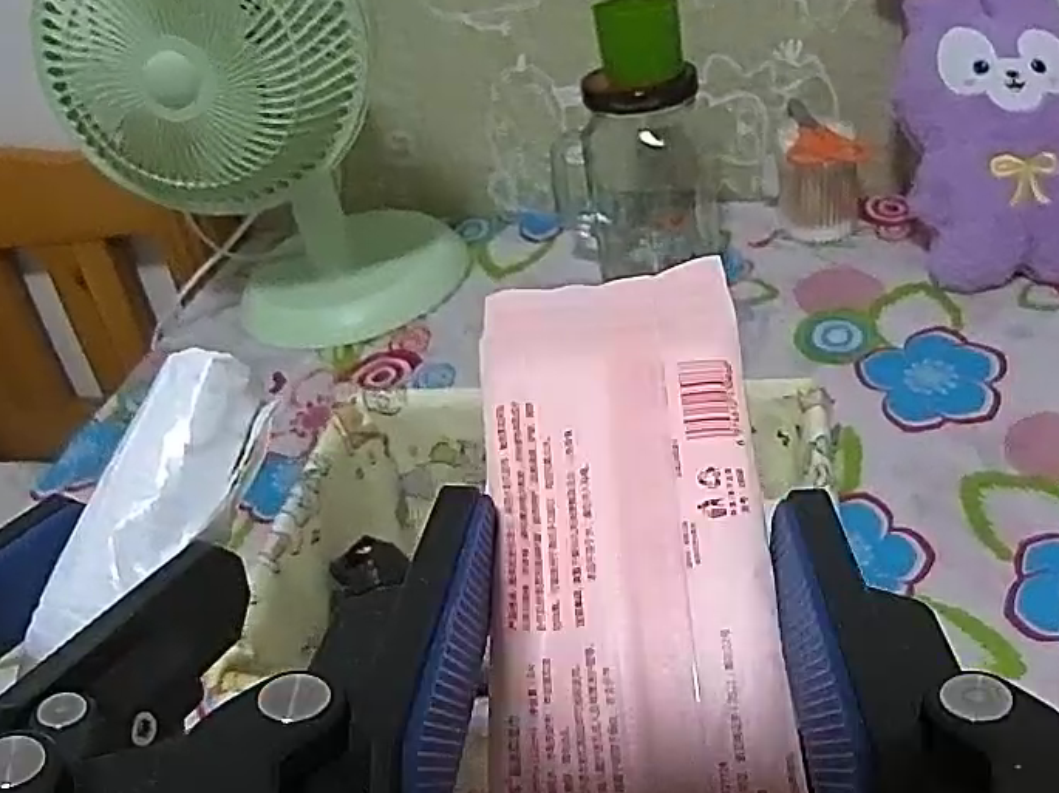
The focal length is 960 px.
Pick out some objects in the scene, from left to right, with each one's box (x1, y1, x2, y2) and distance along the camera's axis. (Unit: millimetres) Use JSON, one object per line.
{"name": "white plastic package", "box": [25, 349, 271, 659], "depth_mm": 144}
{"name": "glass jar", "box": [552, 63, 716, 280], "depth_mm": 582}
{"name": "small orange-lidded jar", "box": [779, 119, 869, 243], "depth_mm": 593}

